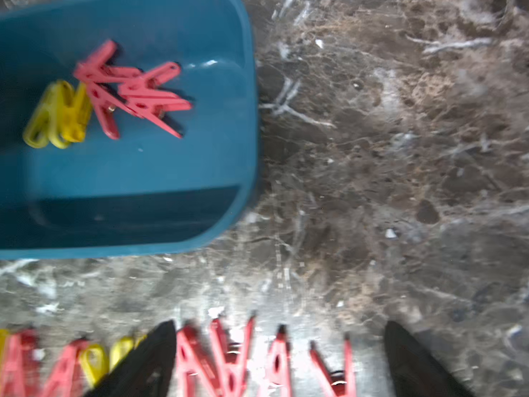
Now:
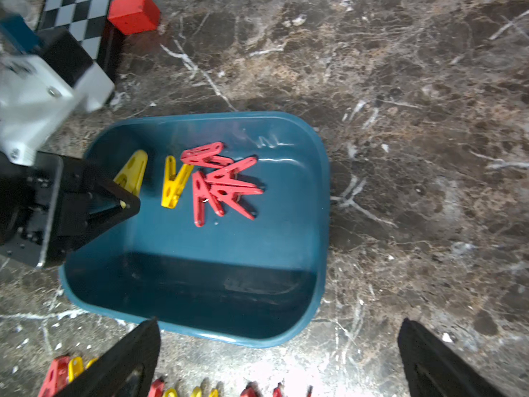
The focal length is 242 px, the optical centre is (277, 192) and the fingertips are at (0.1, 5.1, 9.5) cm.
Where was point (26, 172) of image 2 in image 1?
out of view
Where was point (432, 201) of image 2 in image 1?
[371, 95]
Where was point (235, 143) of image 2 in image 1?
[146, 48]
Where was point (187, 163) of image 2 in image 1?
[83, 81]
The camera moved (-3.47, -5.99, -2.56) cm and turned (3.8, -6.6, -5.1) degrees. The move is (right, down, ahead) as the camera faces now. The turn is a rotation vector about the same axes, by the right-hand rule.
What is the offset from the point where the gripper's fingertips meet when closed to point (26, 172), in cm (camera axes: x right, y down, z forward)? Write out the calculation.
In image 1: out of view, so can't triangulate
Estimated depth ≈ 15.3 cm
Right of the camera = (x − centre x) × depth ÷ focal length = (26 − 277) × 15.3 ÷ 242 = -15.9 cm
Down from the camera = (y − centre y) × depth ÷ focal length = (172 − 192) × 15.3 ÷ 242 = -1.3 cm
Offset = (right, down, depth) − fingertips = (-15.9, -1.3, 15.3) − (0.1, 5.1, 9.5) = (-16.0, -6.4, 5.8) cm
Between the fingers? no
